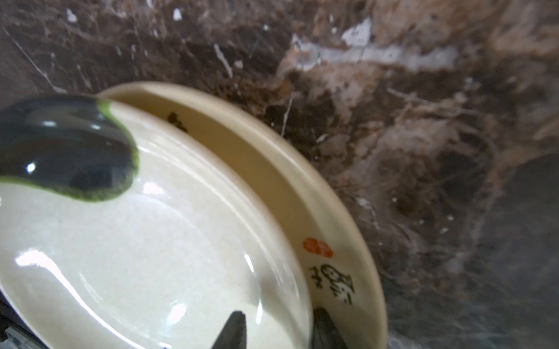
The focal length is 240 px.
Query: How far off is point <496, 223> from whoever took this picture?
Result: Approximately 6.7 centimetres
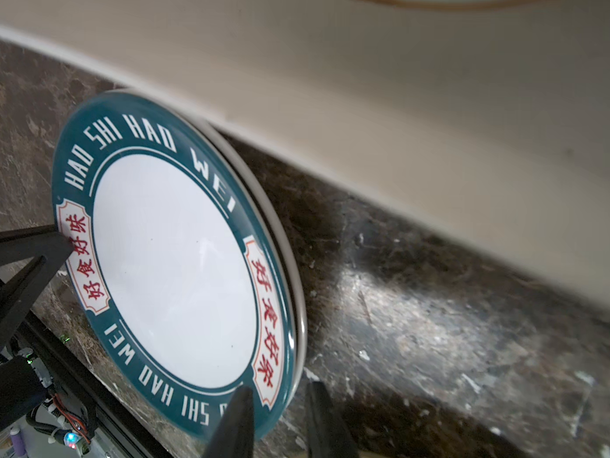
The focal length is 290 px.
Query: How far off is point <397, 311> from whoever took this picture?
Result: Approximately 12.0 centimetres
